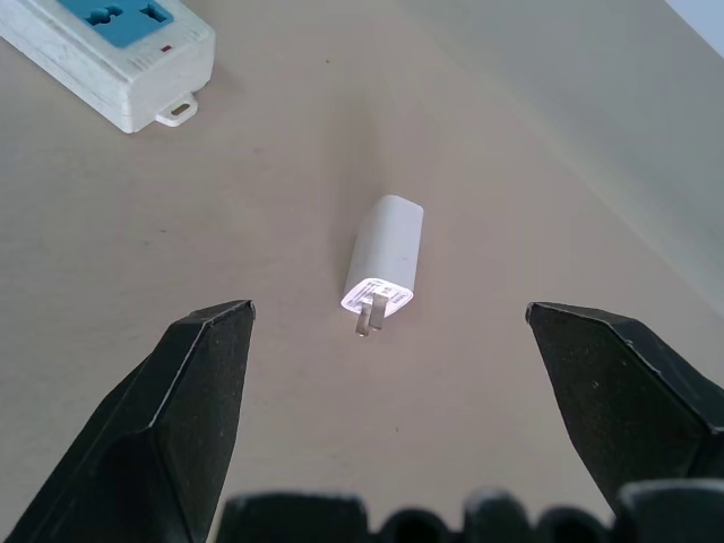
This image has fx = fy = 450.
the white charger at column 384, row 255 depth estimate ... 194 millimeters.
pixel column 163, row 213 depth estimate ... 197 millimeters.
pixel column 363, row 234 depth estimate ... 220 millimeters.
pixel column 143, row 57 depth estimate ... 184 millimeters.
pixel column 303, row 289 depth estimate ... 213 millimeters.
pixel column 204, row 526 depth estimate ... 70 millimeters.
